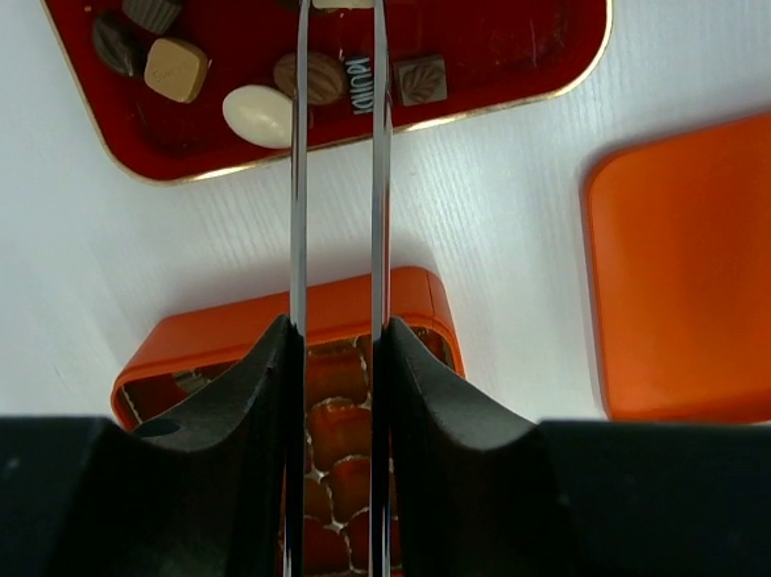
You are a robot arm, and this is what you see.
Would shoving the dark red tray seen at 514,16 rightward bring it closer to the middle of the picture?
No
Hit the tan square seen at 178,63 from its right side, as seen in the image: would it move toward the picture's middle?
No
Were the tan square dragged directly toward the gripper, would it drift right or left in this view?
Right
